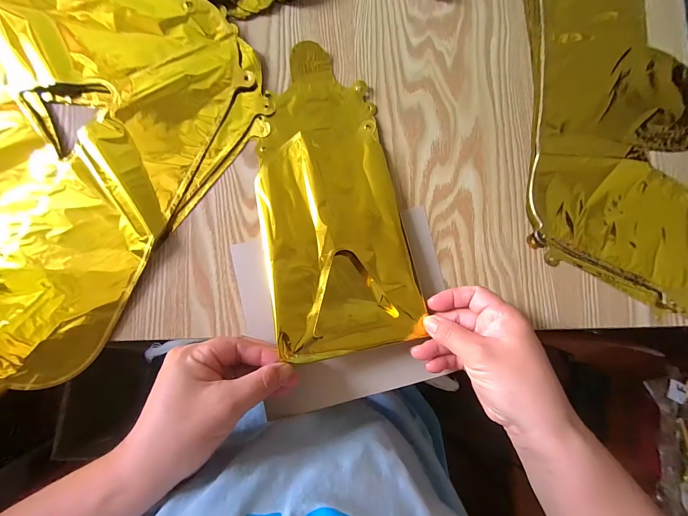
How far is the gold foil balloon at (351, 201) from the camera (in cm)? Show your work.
Endpoints: (298, 43), (367, 349)
True size ≈ 29.8 cm
Size in pixels = √((367 - 298)² + (349 - 43)²) = 314 px
Focal length ≈ 300 px
Distance = focal length × true size / size in pixels = 300 × 29.8 / 314 = 28.5 cm
